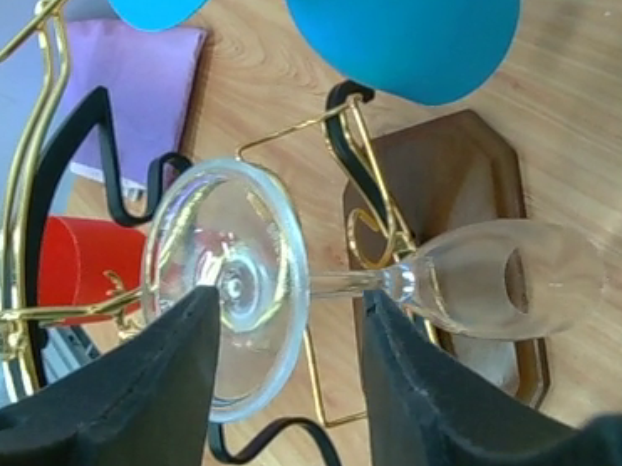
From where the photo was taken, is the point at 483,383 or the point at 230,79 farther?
the point at 230,79

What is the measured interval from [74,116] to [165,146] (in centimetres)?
36.3

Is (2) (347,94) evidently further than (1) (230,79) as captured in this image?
No

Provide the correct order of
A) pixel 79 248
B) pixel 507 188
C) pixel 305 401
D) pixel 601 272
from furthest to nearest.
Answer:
pixel 305 401
pixel 79 248
pixel 507 188
pixel 601 272

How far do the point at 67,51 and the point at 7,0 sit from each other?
517mm

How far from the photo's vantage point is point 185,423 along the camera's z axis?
0.109m

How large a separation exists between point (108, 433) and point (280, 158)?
49.7 centimetres

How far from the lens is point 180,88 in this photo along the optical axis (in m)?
0.627

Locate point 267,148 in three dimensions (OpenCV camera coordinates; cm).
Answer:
(-3.8, -7.5, 57.2)

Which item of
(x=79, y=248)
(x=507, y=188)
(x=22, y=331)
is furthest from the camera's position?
(x=79, y=248)

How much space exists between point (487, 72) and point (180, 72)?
40.0cm

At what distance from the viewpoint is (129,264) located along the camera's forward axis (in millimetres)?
490

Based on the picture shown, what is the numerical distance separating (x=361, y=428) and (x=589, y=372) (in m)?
0.178

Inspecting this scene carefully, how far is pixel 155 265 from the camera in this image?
0.628 ft

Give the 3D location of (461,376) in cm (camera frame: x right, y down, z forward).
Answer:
(2.2, 2.1, 9.4)

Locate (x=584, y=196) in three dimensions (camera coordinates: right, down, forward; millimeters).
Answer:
(163, -22, 387)

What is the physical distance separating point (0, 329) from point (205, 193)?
4.27 inches

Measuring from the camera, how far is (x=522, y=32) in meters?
0.417

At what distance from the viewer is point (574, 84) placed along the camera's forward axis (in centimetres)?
39.3

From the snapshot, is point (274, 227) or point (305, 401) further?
point (305, 401)

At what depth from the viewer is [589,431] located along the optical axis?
3.5 centimetres

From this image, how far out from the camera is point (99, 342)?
74.3cm

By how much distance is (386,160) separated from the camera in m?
0.474
